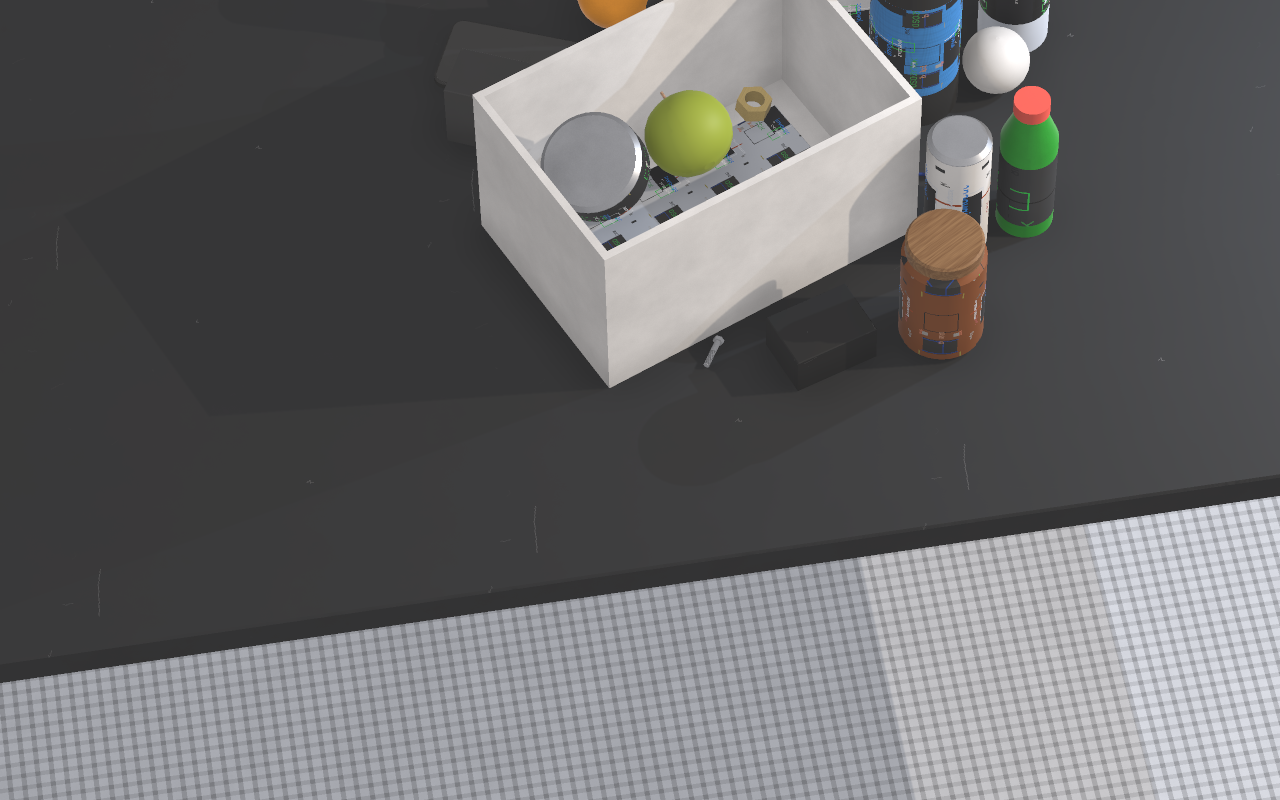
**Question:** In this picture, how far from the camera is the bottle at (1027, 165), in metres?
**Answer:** 4.10 m

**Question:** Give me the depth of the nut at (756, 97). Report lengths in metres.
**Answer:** 4.16 m

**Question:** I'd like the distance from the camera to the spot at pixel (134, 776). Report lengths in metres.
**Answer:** 4.66 m

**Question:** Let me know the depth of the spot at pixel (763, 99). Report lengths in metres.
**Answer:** 4.16 m

